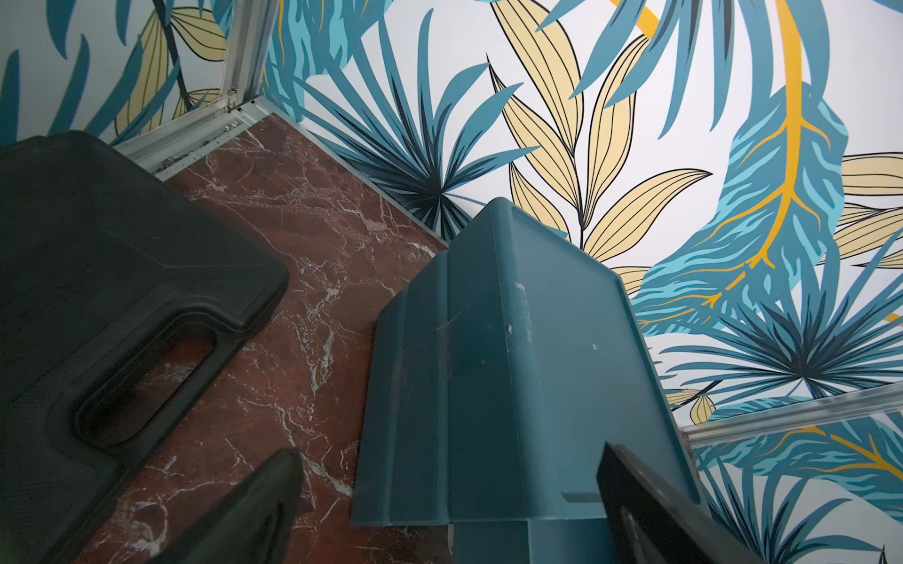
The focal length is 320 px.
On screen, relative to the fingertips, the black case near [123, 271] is higher.
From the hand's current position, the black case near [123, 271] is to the left.
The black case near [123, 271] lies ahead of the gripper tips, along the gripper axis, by 0.134 meters.
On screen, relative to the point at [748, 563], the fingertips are higher.
